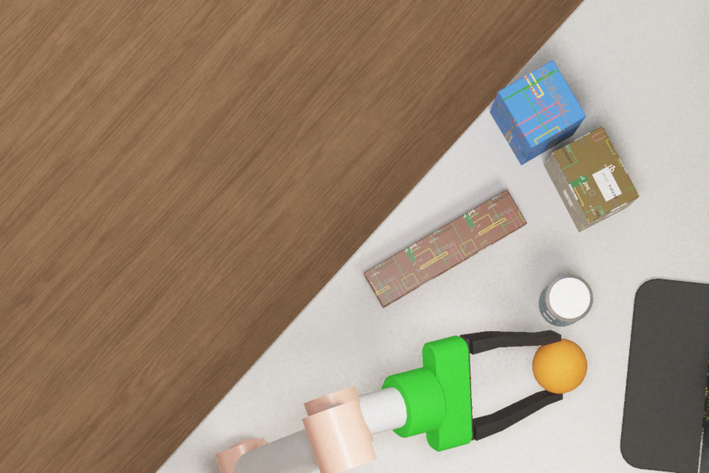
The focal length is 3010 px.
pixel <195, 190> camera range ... 14 ft
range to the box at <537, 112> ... 11 ft
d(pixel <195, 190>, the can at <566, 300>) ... 3 ft
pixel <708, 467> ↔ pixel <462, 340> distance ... 1 ft
